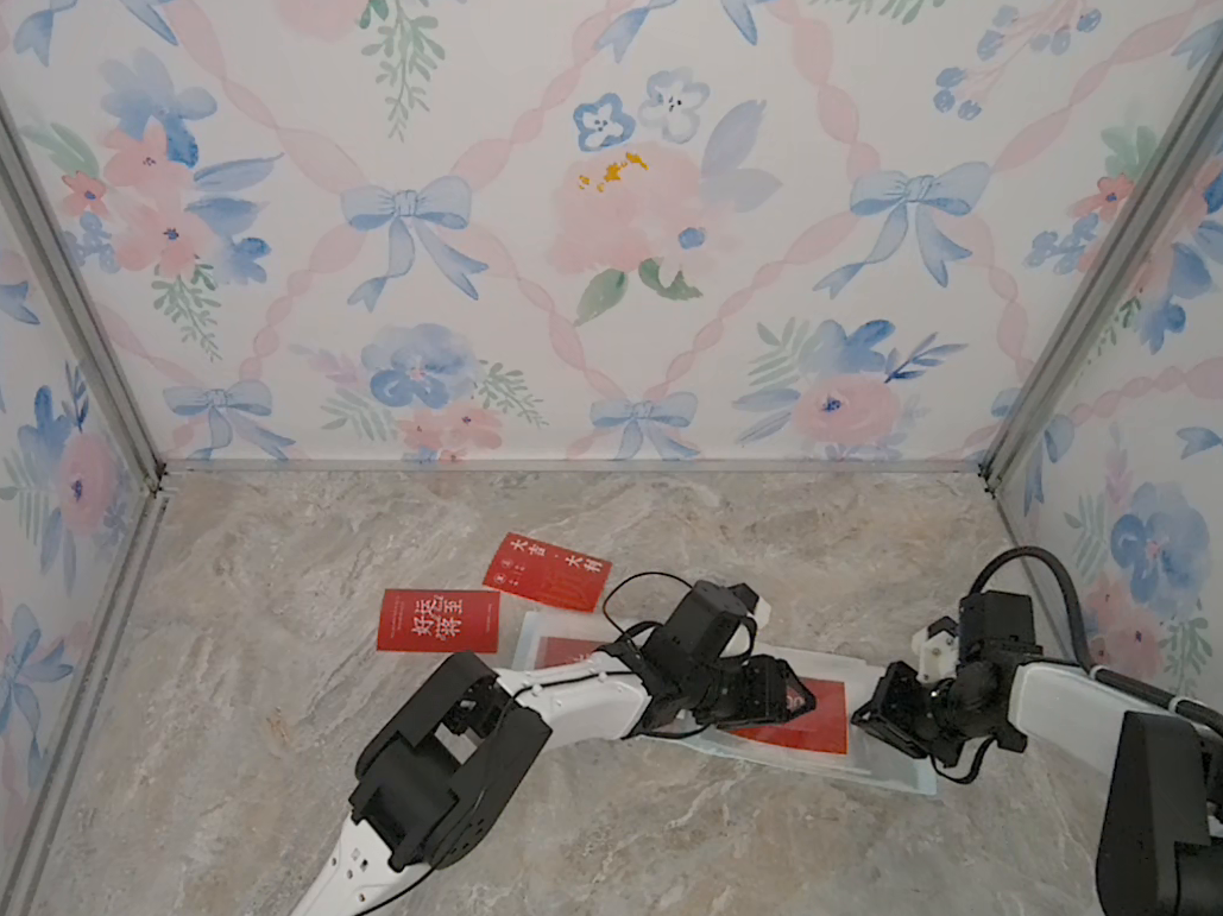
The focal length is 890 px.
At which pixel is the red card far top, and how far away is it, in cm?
(521, 566), 111.5 cm
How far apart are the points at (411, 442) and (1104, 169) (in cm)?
86.4
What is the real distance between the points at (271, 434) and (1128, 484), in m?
1.065
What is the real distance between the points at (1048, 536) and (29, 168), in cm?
128.4
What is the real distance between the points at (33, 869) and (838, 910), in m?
0.804
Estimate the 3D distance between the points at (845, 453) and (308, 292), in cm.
76.0
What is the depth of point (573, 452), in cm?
125.2
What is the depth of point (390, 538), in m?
1.156
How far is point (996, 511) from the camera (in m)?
1.244
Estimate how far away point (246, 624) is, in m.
1.064
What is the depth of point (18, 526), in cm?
96.4
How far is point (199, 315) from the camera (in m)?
1.081
